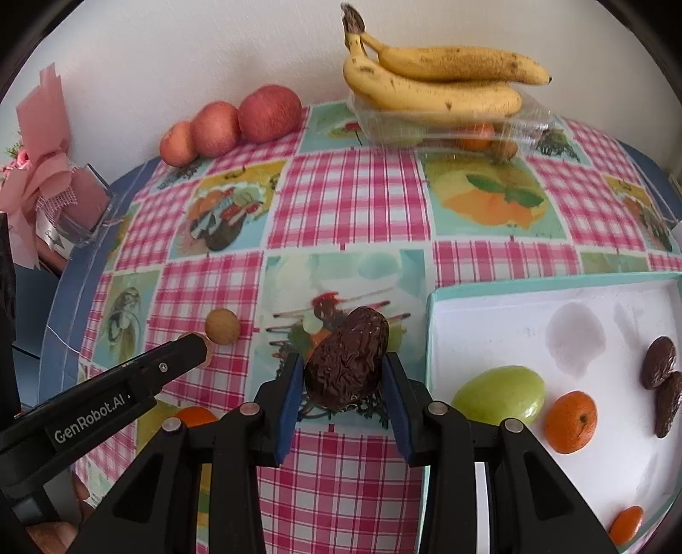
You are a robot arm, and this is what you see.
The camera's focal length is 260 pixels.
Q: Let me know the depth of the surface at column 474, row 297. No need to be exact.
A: I'd say 132 millimetres.
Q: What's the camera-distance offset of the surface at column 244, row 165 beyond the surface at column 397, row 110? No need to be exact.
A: Something like 94 millimetres.
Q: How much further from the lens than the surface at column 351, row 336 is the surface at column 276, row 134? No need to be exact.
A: The surface at column 276, row 134 is farther by 135 millimetres.
